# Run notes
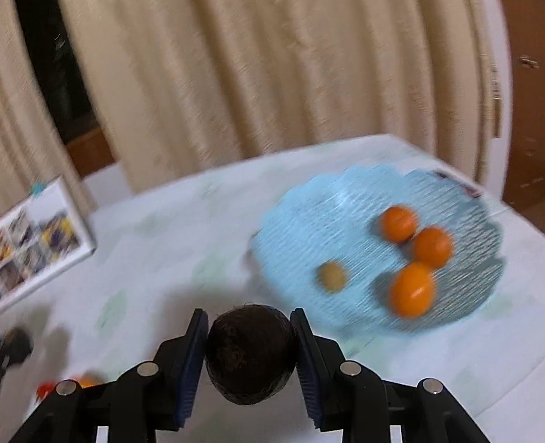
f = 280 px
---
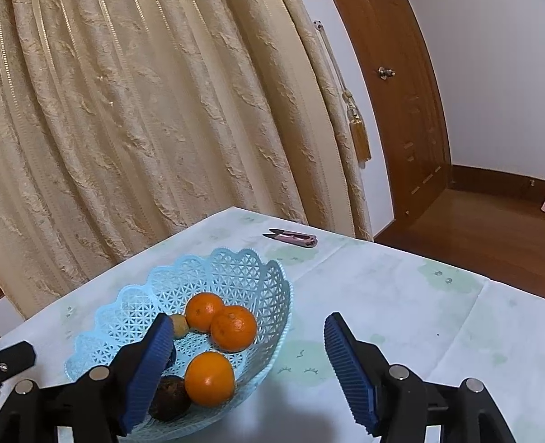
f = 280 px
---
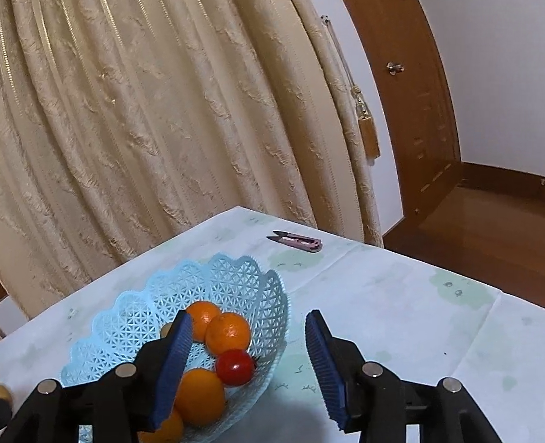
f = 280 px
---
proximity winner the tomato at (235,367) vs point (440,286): tomato at (235,367)
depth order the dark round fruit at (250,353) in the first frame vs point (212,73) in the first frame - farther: point (212,73) in the first frame
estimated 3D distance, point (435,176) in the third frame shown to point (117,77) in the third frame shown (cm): 183
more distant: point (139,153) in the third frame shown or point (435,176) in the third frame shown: point (435,176) in the third frame shown
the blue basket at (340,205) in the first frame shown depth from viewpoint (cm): 30
